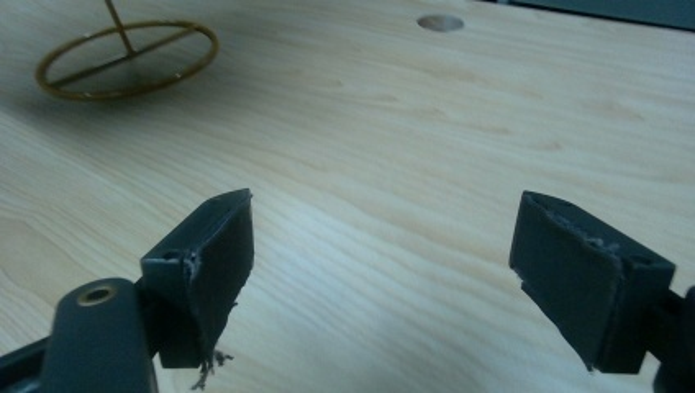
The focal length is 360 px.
**Question:** What's the distance from my viewpoint to the point at (176, 212) (cm)?
**Answer:** 19.8

**Question:** Which one is closer to the lens, the point at (158, 140) or the point at (297, 284), in this image?
**Answer:** point at (297, 284)

**Question:** Estimate how far from the lens the point at (395, 128) is. Report lengths in cm.
**Answer:** 25.0

**Question:** Seen from the camera, which is farther off, the point at (25, 302) or the point at (277, 102)?
**Answer:** point at (277, 102)

**Question:** depth from camera for the point at (392, 351)
Report lengths in cm.
**Answer:** 14.4

**Question:** Compute the norm of the vector from the point at (158, 140) to the point at (25, 302). Report lengths in cm.
**Answer:** 12.2

